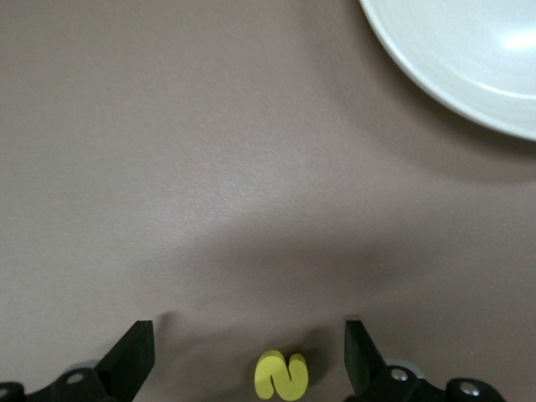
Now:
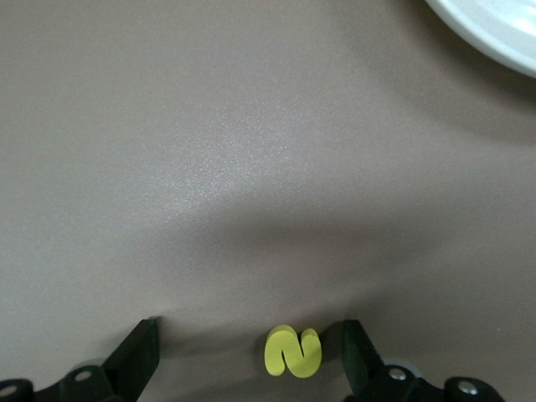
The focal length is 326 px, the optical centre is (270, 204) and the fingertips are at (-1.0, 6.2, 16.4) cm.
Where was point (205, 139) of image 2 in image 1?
[202, 178]
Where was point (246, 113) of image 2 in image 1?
[239, 155]
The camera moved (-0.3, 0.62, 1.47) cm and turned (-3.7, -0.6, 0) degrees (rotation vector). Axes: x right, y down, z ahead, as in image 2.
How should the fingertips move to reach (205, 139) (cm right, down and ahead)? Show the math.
In image 1: (202, 178)
Lens distortion: small
Corrected for the turn = (202, 178) rotated by (3.7, 0.6, 0) degrees = (205, 157)
Parallax in y = 157 − 139 = 18 px
Pixels from centre = 157 − 204 = -47 px
Depth = (focal length × move down − pixels from centre × move ahead) / parallax = (326 × 0.62 − (-47) × 1.47) / 18 = (202.12 − (-69.09)) / 18 = 271.21 / 18 = 15.1 cm
Right of the camera = (x − centre x) × depth / focal length = (205 − 270) × 15.1 / 326 = -3.0 cm
Down from the camera = (y − centre y) × depth / focal length = (139 − 204) × 15.1 / 326 = -3.0 cm
From the fingertips = (right, down, depth) − fingertips = (-3.0, -3.0, 15.1) − (-1.0, 6.2, 16.4) = (-2.0, -9.2, -1.3) cm
Between the fingers? no
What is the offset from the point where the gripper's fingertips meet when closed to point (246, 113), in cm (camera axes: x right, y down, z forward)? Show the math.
In image 1: (239, 155)
Lens distortion: small
Corrected for the turn = (239, 155) rotated by (3.7, 0.6, 0) degrees = (242, 133)
Parallax in y = 133 − 113 = 20 px
Pixels from centre = 133 − 204 = -71 px
Depth = (focal length × move down − pixels from centre × move ahead) / parallax = (326 × 0.62 − (-71) × 1.47) / 20 = (202.12 − (-104.37)) / 20 = 306.49 / 20 = 15.3 cm
Right of the camera = (x − centre x) × depth / focal length = (246 − 270) × 15.3 / 326 = -1.1 cm
Down from the camera = (y − centre y) × depth / focal length = (113 − 204) × 15.3 / 326 = -4.3 cm
From the fingertips = (right, down, depth) − fingertips = (-1.1, -4.3, 15.3) − (-1.0, 6.2, 16.4) = (-0.1, -10.5, -1.1) cm
Between the fingers? no
